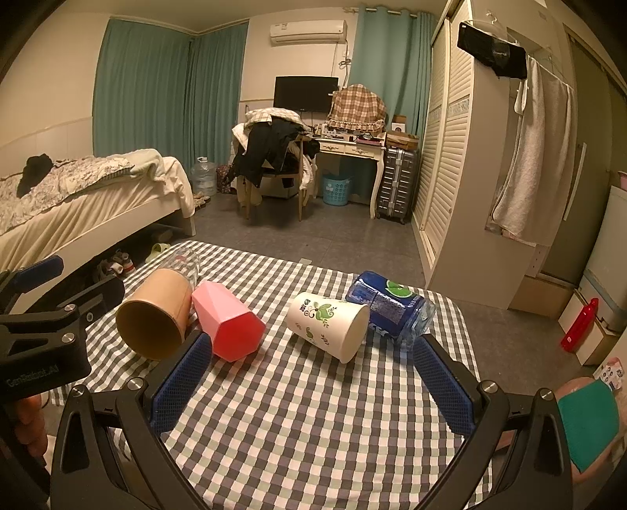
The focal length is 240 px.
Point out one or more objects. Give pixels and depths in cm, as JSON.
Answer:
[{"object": "white floral cup", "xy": [329, 326], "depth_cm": 24.6}, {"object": "brown cup", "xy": [155, 320], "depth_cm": 26.2}, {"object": "blue cup", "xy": [388, 306], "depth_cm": 27.9}]

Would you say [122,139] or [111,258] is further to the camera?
[122,139]

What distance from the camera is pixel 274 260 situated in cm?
45.2

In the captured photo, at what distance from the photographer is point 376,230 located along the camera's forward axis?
206.3cm

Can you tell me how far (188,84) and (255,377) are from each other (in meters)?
3.99

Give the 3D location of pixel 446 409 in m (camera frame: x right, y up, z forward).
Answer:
(0.051, -0.055, 0.069)

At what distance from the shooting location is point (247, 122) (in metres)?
1.47

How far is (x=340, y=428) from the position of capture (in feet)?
0.64

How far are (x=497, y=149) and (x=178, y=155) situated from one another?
12.358ft

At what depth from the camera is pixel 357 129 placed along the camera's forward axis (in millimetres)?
2130

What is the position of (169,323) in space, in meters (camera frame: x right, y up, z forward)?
(-0.186, -0.077, 0.266)

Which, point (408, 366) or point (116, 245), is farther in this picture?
point (116, 245)

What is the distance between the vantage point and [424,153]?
2082 millimetres

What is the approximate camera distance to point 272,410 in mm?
206

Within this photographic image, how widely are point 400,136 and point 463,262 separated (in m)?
1.46

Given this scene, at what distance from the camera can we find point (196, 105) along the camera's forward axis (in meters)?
2.70

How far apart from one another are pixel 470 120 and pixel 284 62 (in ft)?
8.01

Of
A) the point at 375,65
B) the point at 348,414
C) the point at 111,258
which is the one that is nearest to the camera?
the point at 348,414
